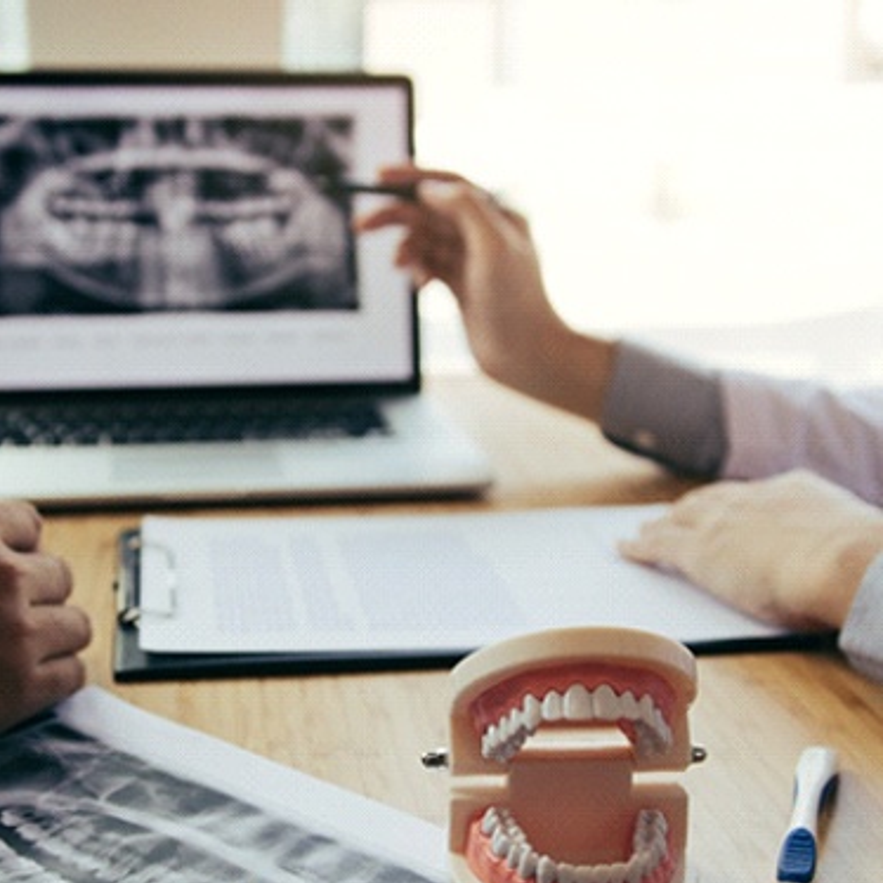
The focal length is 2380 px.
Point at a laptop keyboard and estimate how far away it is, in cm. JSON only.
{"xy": [187, 423], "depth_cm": 143.4}
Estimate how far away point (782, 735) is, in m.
1.00
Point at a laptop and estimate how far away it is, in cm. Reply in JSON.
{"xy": [173, 293], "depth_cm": 148.8}
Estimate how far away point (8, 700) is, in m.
0.99
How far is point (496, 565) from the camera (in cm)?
119.1
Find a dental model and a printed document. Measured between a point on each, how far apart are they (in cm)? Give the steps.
Dental model: pixel (572, 794), depth ≈ 85.2 cm
Printed document: pixel (409, 581), depth ≈ 115.9 cm
Difference across the image ≈ 8.9 cm
Depth difference = 115.9 − 85.2 = 30.7 cm
Total distance = √(difference across the image² + depth difference²) = √(8.9² + 30.7²) = 32.0 cm
